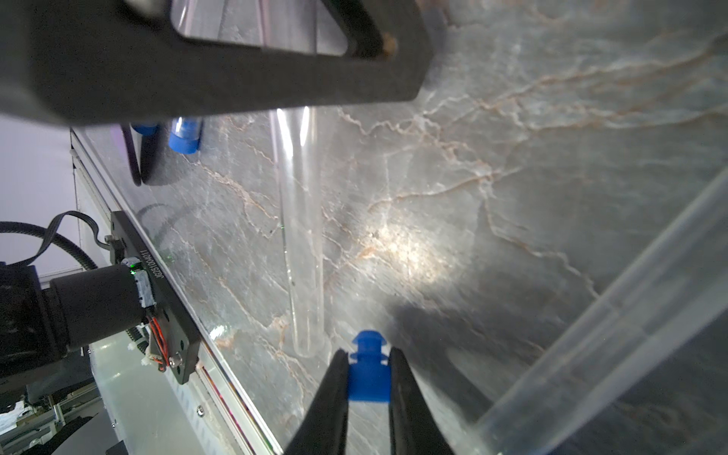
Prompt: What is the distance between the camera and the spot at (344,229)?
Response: approx. 4.5 in

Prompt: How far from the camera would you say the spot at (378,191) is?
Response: approx. 4.0 in

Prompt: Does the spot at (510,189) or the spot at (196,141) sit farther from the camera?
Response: the spot at (196,141)

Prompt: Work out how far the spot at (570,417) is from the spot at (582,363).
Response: approx. 0.7 in

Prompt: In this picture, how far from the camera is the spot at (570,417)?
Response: approx. 3.0 in

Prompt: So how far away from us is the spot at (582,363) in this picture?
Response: approx. 2.8 in

